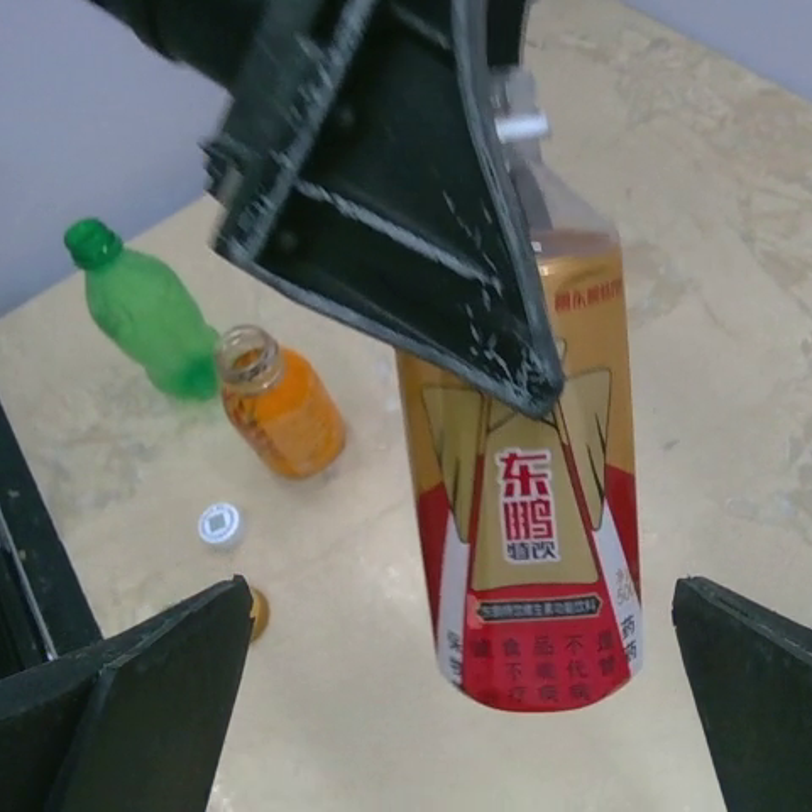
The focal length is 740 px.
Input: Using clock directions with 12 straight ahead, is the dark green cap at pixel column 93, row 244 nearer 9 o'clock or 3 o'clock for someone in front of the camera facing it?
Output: 3 o'clock
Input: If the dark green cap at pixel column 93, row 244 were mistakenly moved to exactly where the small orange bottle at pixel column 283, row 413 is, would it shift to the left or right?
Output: Right
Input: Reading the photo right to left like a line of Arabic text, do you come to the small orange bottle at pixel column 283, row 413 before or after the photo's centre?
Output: After
